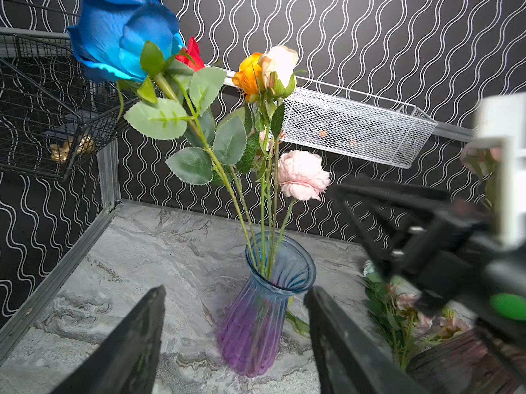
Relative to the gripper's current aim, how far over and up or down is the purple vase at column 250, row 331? Right: 0.022 m; down: 0.246 m.
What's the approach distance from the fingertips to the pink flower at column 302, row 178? 0.200 m.
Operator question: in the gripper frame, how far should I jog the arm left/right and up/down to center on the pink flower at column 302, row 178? Right: 0.089 m; down: 0.035 m.
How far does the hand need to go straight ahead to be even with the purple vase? 0.142 m.
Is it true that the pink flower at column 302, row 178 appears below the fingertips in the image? No.
